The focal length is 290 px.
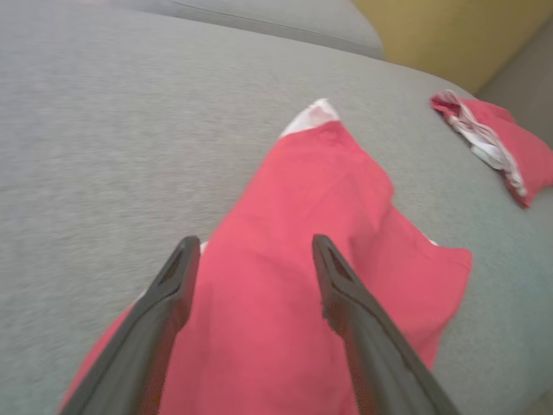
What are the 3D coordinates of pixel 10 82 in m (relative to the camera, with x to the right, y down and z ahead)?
(-0.182, -0.087, 0.181)

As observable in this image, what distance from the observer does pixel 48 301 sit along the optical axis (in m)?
0.124

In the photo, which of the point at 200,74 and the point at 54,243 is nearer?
the point at 54,243

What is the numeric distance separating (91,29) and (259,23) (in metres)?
0.348

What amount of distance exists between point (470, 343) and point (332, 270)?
199 millimetres

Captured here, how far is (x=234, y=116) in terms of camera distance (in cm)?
23.9

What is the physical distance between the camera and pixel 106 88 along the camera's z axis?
208 millimetres

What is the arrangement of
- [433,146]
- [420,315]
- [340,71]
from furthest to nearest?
1. [340,71]
2. [433,146]
3. [420,315]

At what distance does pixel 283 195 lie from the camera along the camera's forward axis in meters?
0.188

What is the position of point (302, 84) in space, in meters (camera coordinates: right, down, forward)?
(0.027, -0.130, 0.312)

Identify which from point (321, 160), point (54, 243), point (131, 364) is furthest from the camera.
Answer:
point (321, 160)

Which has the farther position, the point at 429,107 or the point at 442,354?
the point at 429,107

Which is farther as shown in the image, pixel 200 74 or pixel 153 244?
pixel 200 74

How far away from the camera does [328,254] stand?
0.096m

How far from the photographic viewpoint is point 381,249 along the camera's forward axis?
0.211 metres

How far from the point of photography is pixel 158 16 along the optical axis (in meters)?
0.317

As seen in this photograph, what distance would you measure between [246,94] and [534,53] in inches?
34.55

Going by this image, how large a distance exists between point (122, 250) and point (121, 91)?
0.132 metres

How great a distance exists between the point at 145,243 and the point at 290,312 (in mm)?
88

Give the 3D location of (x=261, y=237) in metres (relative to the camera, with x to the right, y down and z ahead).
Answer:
(-0.009, 0.018, 0.168)

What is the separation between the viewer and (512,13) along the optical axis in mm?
648

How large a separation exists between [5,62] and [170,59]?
12.3 centimetres

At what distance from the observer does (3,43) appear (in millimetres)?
202
